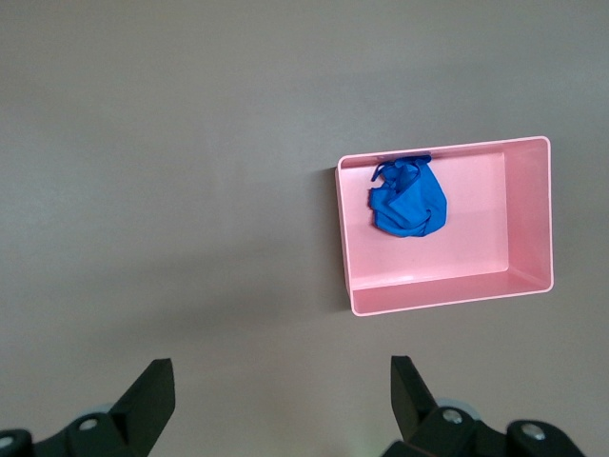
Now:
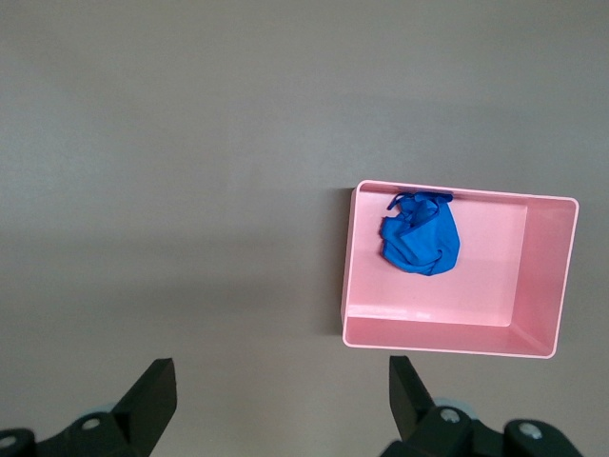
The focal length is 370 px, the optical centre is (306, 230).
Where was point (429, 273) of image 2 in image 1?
[423, 234]
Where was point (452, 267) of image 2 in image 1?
[443, 224]
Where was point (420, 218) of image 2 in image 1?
[403, 183]
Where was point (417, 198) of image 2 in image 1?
[397, 164]
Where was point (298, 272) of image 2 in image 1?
[298, 257]
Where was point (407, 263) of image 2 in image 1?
[400, 228]
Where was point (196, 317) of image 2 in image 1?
[210, 319]
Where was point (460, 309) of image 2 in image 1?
[458, 263]
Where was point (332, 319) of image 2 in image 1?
[339, 295]
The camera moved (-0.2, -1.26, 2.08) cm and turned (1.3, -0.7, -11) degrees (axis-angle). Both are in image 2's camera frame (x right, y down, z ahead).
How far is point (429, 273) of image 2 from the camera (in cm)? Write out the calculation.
In image 1: (423, 234)
Lens distortion: small
Without the rotation = (423, 234) rotated by (-1.3, 0.7, 11) degrees = (424, 265)
Disparity in y = 265 - 273 = -8 px, too small to triangulate
Depth ≈ 60.7 cm
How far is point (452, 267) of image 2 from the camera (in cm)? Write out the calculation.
In image 1: (443, 224)
Lens distortion: small
Without the rotation = (443, 224) rotated by (-1.3, 0.7, 11) degrees = (446, 259)
Disparity in y = 259 - 267 = -8 px, too small to triangulate
Depth ≈ 60.5 cm
